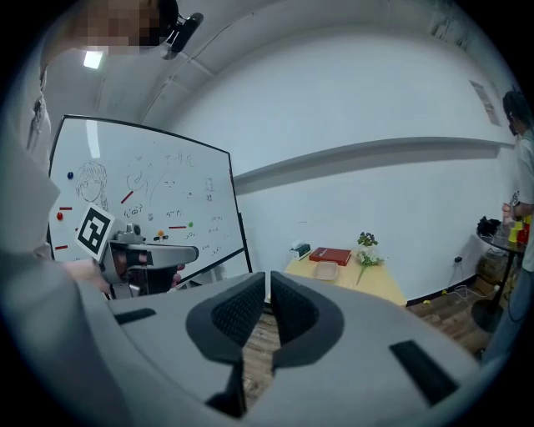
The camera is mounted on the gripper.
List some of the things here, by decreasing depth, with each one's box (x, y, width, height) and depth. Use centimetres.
1. red book: [310, 248, 41, 18], 69.2 cm
2. clear plastic container: [314, 261, 24, 19], 62.1 cm
3. white flower bouquet: [356, 232, 29, 52], 58.8 cm

